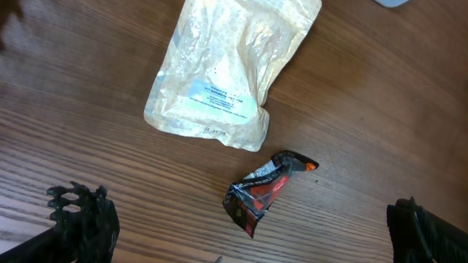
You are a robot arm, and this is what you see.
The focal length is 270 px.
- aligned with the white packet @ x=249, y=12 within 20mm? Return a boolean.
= false
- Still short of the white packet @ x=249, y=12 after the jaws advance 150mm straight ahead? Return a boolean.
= true
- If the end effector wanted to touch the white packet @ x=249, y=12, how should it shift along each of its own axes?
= left: 9mm / up: 43mm / forward: 276mm
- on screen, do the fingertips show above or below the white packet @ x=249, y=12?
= below
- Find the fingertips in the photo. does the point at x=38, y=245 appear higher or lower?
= lower
